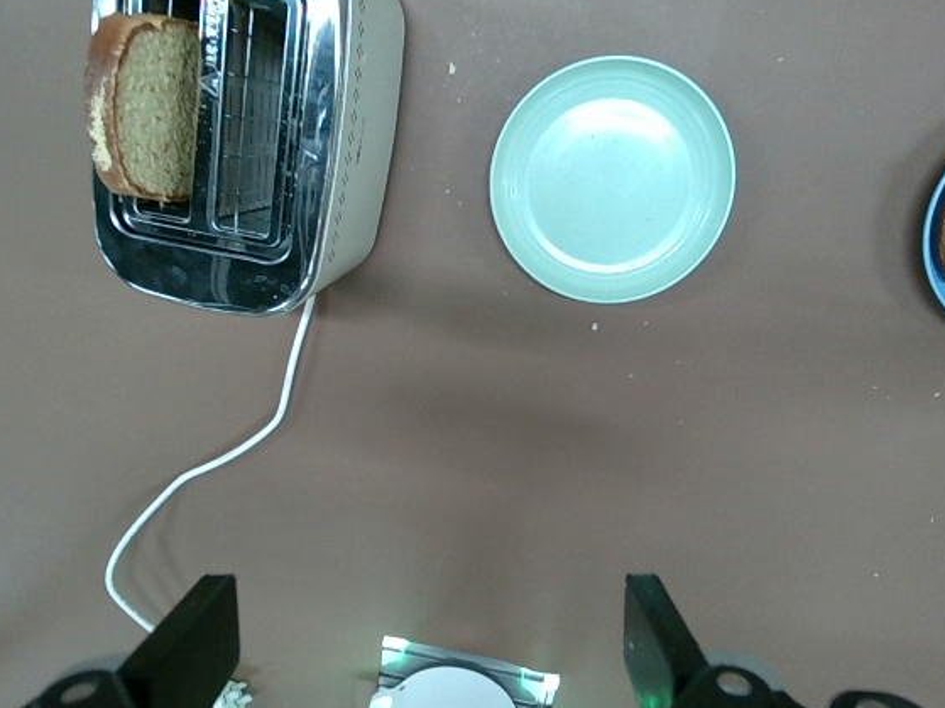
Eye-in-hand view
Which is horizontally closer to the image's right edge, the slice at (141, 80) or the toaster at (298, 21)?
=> the toaster
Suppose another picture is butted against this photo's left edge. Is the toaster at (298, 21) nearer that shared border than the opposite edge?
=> yes
